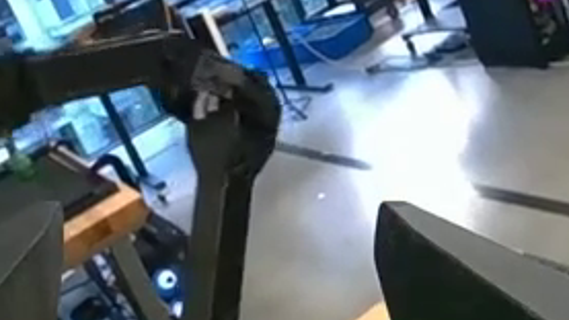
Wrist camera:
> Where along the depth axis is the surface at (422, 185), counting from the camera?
298.6 cm.
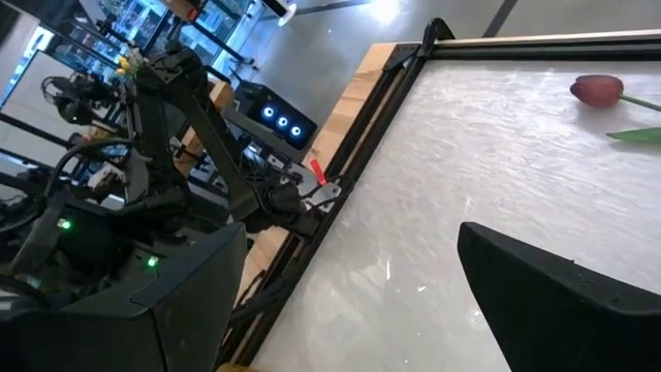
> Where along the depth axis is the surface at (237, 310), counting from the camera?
56.3 cm.
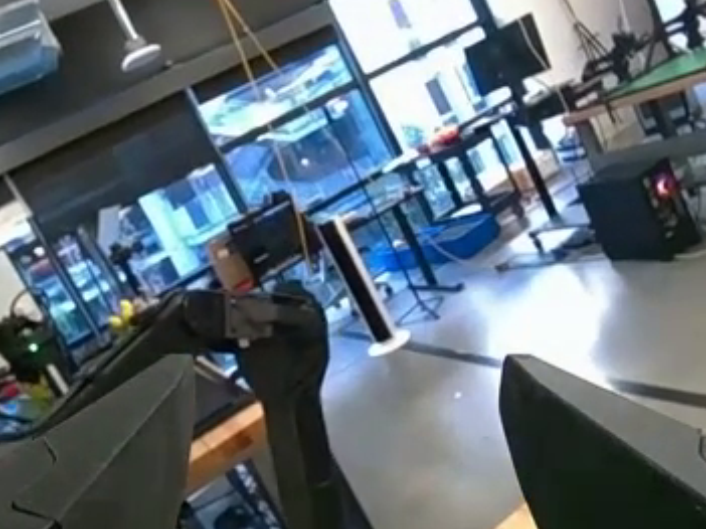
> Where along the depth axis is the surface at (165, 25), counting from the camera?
446.7 cm.
